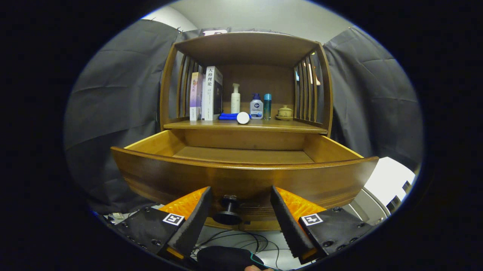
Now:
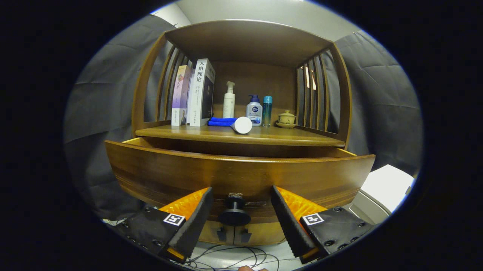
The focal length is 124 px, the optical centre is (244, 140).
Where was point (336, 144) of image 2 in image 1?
[320, 132]
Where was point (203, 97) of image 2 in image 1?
[214, 98]
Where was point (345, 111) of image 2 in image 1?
[327, 105]
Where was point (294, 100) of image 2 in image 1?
[293, 95]
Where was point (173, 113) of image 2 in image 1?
[191, 111]
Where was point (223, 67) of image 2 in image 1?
[229, 70]
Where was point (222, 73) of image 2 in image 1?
[229, 75]
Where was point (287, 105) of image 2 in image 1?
[287, 100]
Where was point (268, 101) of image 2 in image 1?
[268, 98]
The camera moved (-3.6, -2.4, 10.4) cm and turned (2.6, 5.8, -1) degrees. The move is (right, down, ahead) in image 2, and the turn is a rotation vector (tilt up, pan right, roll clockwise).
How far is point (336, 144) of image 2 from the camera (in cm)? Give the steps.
In image 1: (320, 132)
Lens distortion: too large to triangulate
Depth ~ 24.6 cm
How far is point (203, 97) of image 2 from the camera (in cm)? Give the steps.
In image 1: (214, 98)
Lens distortion: too large to triangulate
Depth ~ 36.4 cm
